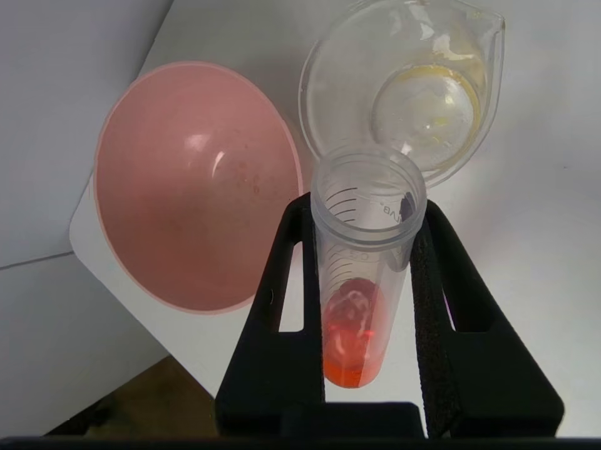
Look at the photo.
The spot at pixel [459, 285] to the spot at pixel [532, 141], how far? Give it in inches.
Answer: 7.4 in
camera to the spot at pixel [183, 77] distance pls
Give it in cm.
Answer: 24.4 cm
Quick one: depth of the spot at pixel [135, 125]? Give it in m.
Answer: 0.274 m
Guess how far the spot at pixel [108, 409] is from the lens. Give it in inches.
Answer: 64.5 in
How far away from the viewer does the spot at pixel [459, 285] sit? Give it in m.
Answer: 0.090 m
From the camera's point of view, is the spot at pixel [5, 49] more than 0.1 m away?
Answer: yes
